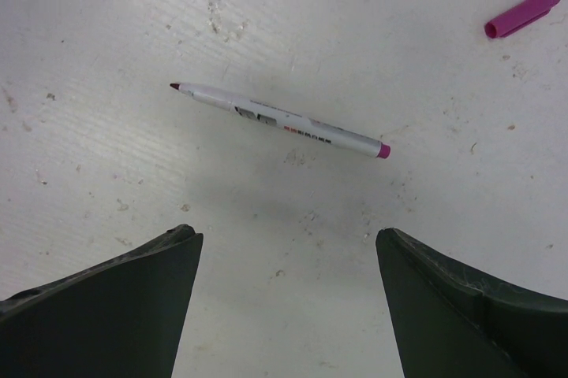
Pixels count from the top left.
Knock the magenta cap @ (x=497, y=24) into the white pen @ (x=226, y=100): which way does the white pen @ (x=226, y=100) go on camera, left or right?
=> left
From the camera's view, to catch the magenta cap @ (x=497, y=24) before it topples sideways into the white pen @ (x=226, y=100), put the support on its right or left side?
=> left
